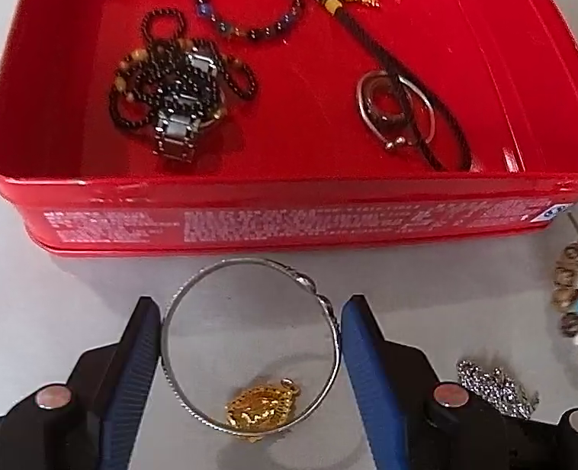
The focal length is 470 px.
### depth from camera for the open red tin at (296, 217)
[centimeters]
Approx. 15.2 cm.

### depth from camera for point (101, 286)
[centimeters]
Approx. 16.7 cm.

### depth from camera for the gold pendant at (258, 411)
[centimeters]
Approx. 16.1 cm.

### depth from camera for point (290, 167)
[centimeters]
Approx. 20.5 cm.

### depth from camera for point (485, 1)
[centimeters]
Approx. 25.0 cm.

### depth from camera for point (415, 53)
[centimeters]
Approx. 24.8 cm.

